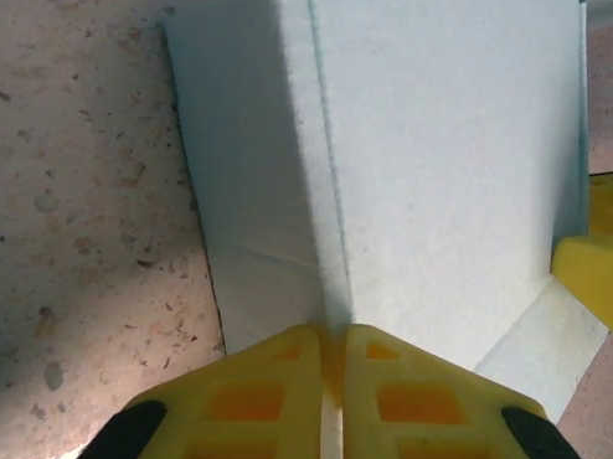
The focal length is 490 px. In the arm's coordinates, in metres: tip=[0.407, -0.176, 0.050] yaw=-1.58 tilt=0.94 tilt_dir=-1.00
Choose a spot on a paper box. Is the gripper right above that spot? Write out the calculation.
Paper box: at (382, 127)
Where the gripper would land: (243, 322)
Offset right in the image: about 0.012 m
Offset up in the image: about 0.044 m
Image right, in the arm's axes = (cos(yaw), sin(yaw)) = (cos(-1.58), sin(-1.58)) = (-0.009, -1.000)
Image up, in the arm's axes = (-sin(yaw), cos(yaw)) = (1.000, -0.009)
Move = offset right * image right + offset up * image up = 0.012 * (-0.009, -1.000) + 0.044 * (1.000, -0.009) = (0.044, -0.012) m
New position = tip + move = (0.407, -0.176) + (0.044, -0.012) = (0.451, -0.188) m
Distance to move = sqrt(0.044^2 + (-0.012)^2) = 0.046 m
Lined up (within 0.02 m)? 0.046 >= 0.02, so no
